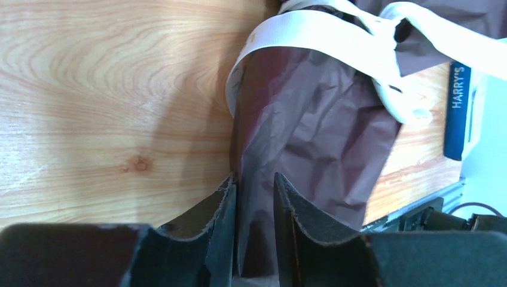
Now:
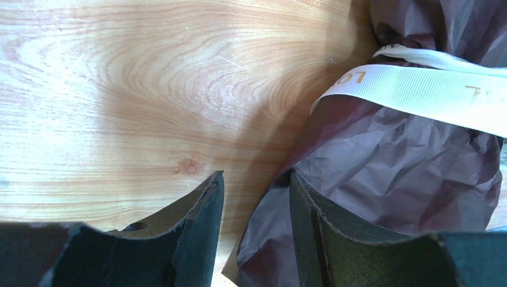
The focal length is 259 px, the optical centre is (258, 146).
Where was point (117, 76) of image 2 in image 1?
[44, 71]
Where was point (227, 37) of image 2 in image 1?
[163, 29]
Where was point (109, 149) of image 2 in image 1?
[43, 152]
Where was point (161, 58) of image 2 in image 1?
[94, 51]
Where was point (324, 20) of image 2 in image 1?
[254, 12]
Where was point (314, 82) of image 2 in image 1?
hidden
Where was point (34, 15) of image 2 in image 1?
out of view
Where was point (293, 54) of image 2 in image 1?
[229, 45]
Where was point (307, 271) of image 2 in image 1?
on the gripper
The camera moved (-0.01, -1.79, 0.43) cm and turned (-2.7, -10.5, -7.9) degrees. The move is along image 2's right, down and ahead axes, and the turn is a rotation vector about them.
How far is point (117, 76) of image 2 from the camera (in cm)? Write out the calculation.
In image 1: (44, 71)
Lens distortion: small
Without the rotation = (44, 71) rotated by (2.7, 10.5, 7.9) degrees = (123, 44)
Disparity in y = 44 − 76 = -32 px
Pixels from centre = 44 − 146 = -102 px
Depth = (focal length × move down − pixels from centre × move ahead) / disparity = (259 × (-1.79) − (-102) × 0.43) / (-32) = (-463.61 − (-43.86)) / (-32) = -419.75 / (-32) = 13.1 cm
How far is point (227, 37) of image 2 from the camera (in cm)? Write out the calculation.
In image 1: (163, 29)
Lens distortion: small
Without the rotation = (163, 29) rotated by (2.7, 10.5, 7.9) degrees = (229, 11)
Disparity in y = 11 − 37 = -26 px
Pixels from centre = 11 − 146 = -135 px
Depth = (focal length × move down − pixels from centre × move ahead) / disparity = (259 × (-1.79) − (-135) × 0.43) / (-26) = (-463.61 − (-58.05)) / (-26) = -405.56 / (-26) = 15.6 cm
